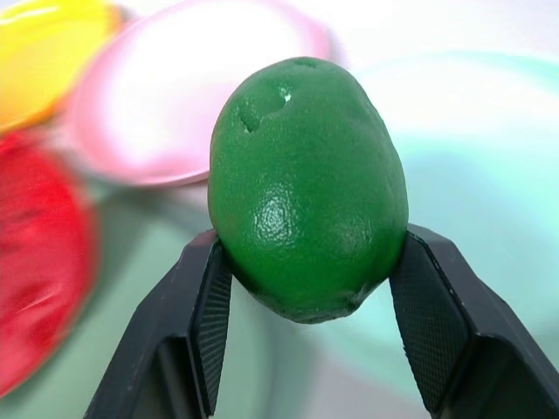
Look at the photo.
**Question:** Point (312, 69) vs point (455, 297): is the first one farther from the camera? Return a boolean.
**Answer:** true

**Question:** which is nearer, point (442, 265) or point (37, 354)
Answer in a sentence.
**Answer:** Point (442, 265) is closest.

**Question:** How far away does point (195, 334) sit from the point where this was shot? Tell me briefly.
**Answer:** Looks like 6.1 cm.

**Question:** Camera distance of point (354, 250)? Tell me briefly.
**Answer:** 7.4 cm from the camera.

**Question:** What's the spatial distance between point (442, 265) and point (312, 69)? Tell me briefly.
**Answer:** About 5.6 cm.

**Question:** Where along the depth axis is point (221, 115), counting from the camera? Tell me briefly.
**Answer:** Estimated at 9.4 cm.

**Question:** Could you tell me how far apart point (195, 334) and point (455, 297) really are? Answer in a sentence.
**Answer:** The distance is about 4.9 cm.

